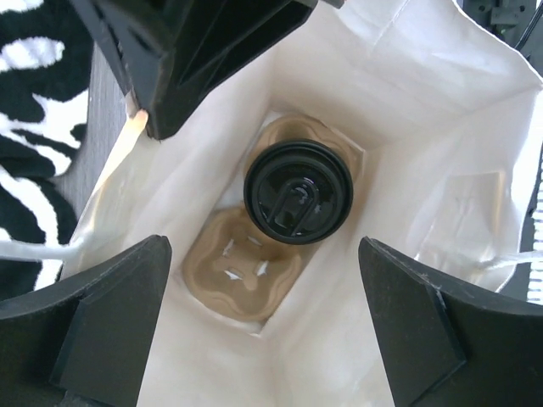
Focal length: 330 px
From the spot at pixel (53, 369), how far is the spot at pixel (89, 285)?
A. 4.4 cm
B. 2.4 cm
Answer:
B.
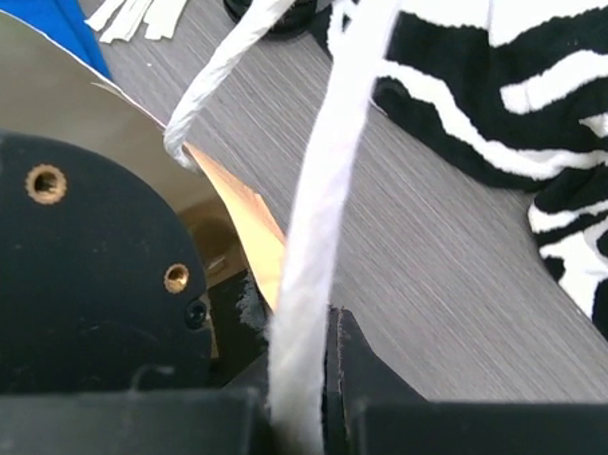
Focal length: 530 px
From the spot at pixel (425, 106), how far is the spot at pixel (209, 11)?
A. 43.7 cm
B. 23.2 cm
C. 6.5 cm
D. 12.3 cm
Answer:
B.
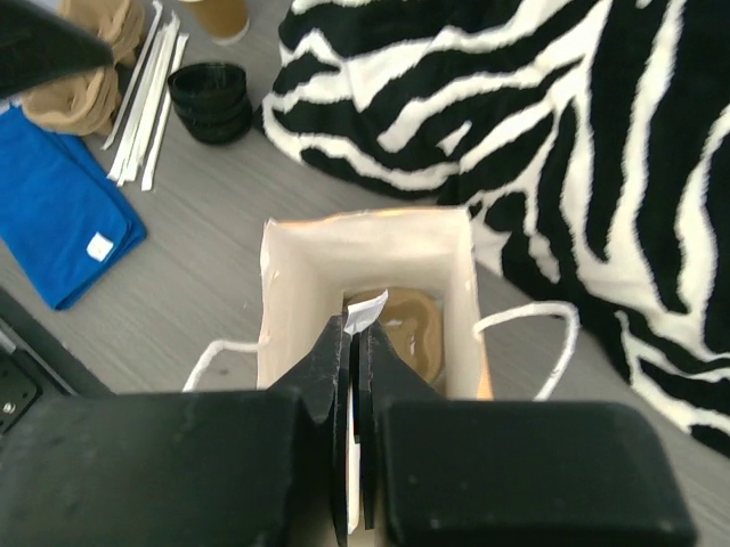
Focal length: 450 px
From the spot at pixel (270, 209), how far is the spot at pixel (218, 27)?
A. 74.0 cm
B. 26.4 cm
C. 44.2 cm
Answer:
B.
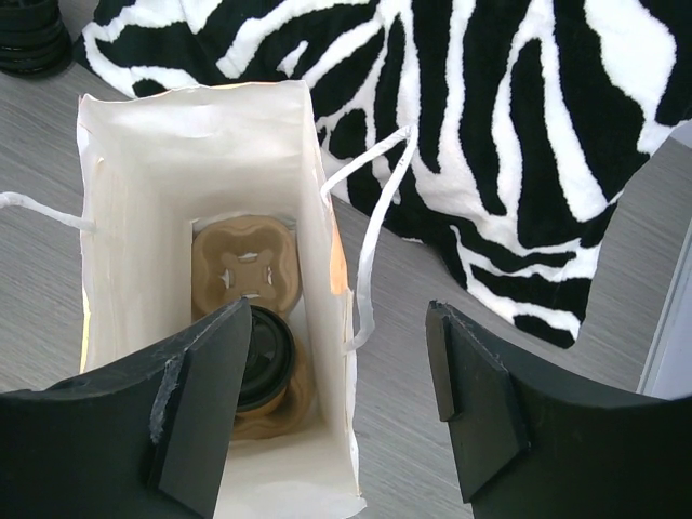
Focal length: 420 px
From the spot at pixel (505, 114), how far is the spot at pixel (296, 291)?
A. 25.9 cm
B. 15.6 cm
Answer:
A.
